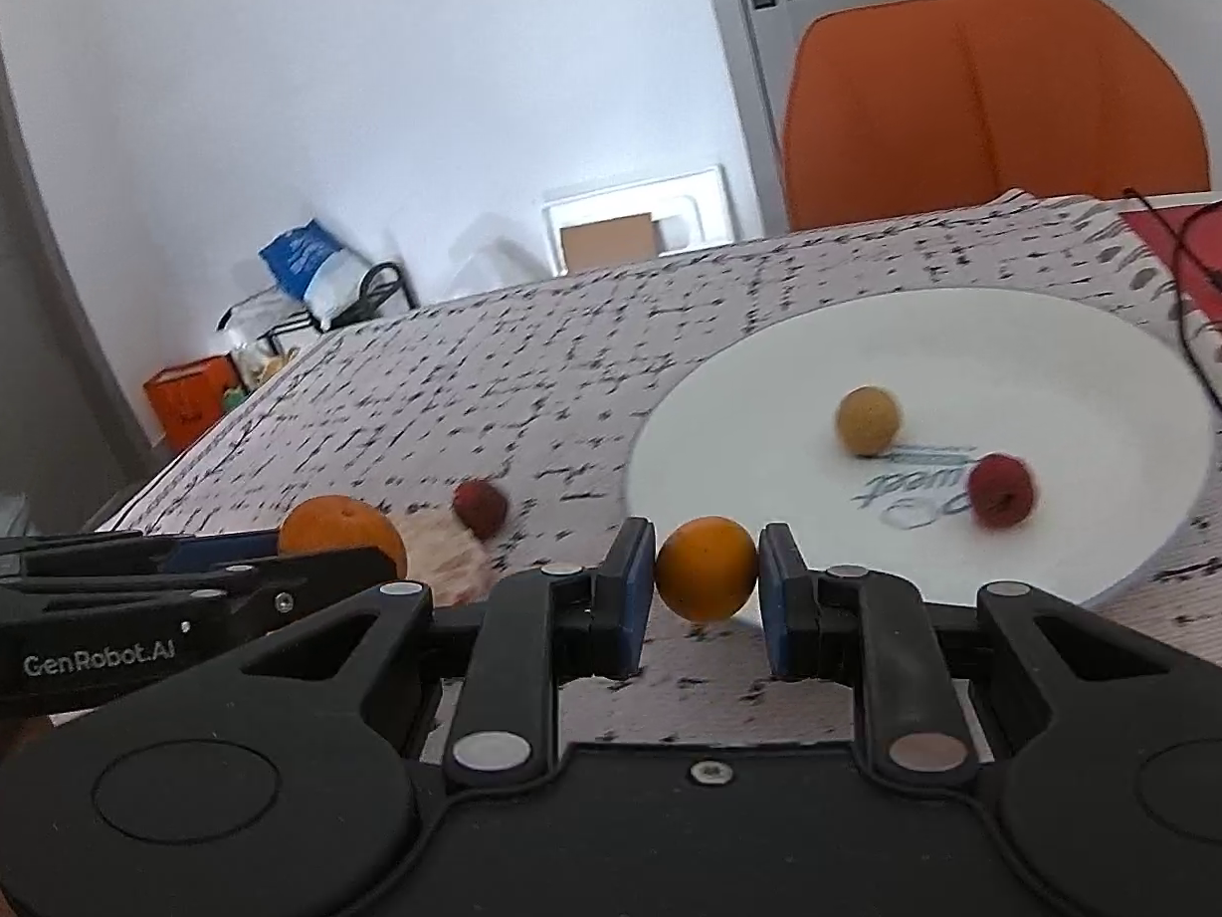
<question>The small red fruit at pixel (1000,490) would fall on which page of a book spread, left or right, if the image is printed mirrored?</question>
<answer>Left.</answer>
<question>Suppose the image is mirrored so that its left and right trade places. Is the small red fruit at pixel (1000,490) then on the left or right side?</question>
<answer>Left.</answer>
<question>Would the NumPy slice img[:, img.shape[1] // 2:] include the yellow-brown fruit at pixel (868,420)?</question>
<answer>Yes.</answer>
